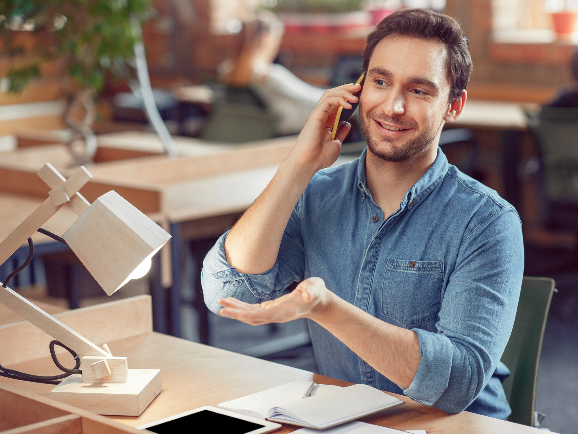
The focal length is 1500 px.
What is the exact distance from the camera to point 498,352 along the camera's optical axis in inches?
96.5

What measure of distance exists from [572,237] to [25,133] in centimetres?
358

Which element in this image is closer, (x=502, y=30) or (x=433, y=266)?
(x=433, y=266)

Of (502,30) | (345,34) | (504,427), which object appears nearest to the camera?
(504,427)

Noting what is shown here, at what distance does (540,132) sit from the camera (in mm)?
7021

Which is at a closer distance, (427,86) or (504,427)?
(504,427)

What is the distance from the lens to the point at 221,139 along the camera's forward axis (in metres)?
7.99

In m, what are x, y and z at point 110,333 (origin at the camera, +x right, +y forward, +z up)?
(-0.35, 2.94, -0.23)

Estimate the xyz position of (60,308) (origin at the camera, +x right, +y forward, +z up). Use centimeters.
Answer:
(-48, 312, -19)

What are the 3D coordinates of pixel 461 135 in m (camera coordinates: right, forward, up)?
(0.93, 8.02, 0.43)

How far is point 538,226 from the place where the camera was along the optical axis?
31.1 feet

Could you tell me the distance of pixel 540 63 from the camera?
1002cm

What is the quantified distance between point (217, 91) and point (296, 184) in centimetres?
822

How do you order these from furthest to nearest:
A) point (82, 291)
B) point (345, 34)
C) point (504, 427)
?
point (345, 34) → point (82, 291) → point (504, 427)

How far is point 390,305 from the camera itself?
2.74 metres

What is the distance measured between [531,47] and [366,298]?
752 cm

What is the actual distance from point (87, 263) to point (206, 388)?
47 centimetres

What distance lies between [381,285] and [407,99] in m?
0.35

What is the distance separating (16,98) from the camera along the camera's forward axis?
13594 millimetres

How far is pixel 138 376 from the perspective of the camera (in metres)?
2.44

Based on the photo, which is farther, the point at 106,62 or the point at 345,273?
the point at 106,62

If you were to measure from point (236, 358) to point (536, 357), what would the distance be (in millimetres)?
608

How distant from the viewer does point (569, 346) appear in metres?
6.34
